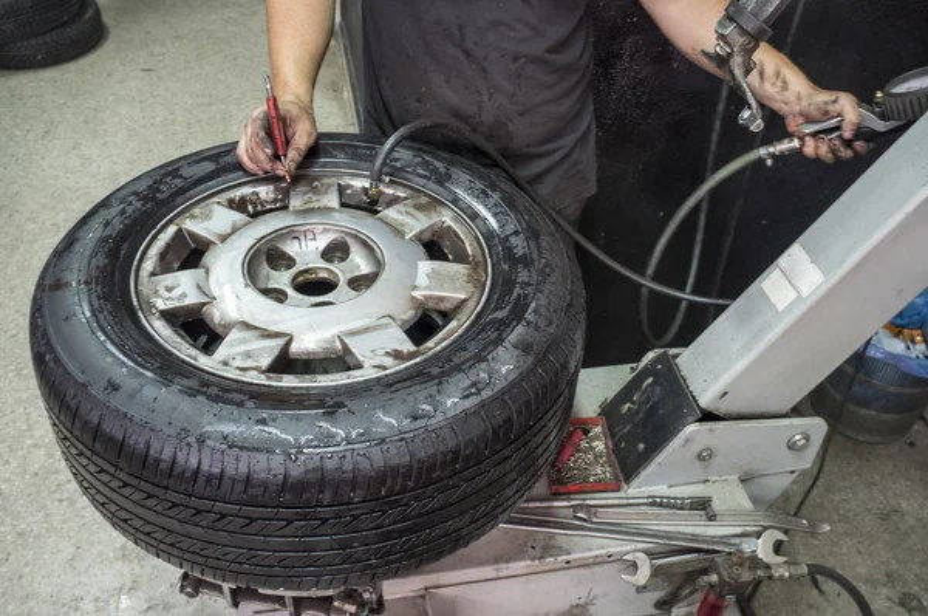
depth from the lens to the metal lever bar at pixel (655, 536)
About 173.5 cm
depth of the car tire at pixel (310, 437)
About 145.2 cm
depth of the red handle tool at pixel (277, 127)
About 178.2 cm
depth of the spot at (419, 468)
About 146.1 cm
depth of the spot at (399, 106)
About 204.7 cm
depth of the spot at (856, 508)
About 245.4 cm
